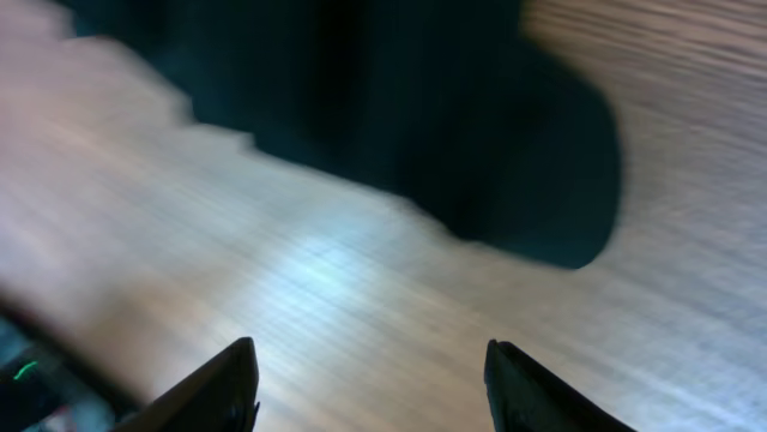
the dark cloth located at [400, 94] left/right from fingers: Right 9 millimeters.
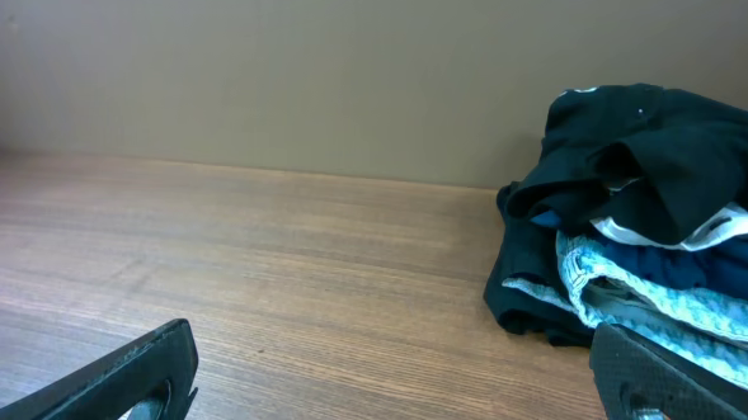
the dark cloth located at [713, 155] left/right from fingers: Right 210 millimeters.
